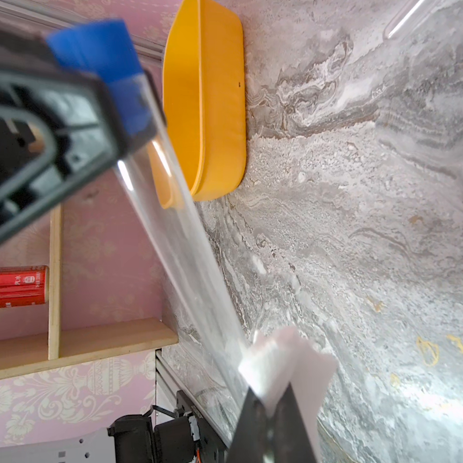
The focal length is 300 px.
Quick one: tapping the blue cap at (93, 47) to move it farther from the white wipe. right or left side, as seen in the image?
right
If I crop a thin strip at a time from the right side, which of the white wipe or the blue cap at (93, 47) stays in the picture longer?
the blue cap
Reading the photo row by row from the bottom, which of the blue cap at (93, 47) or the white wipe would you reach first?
the white wipe
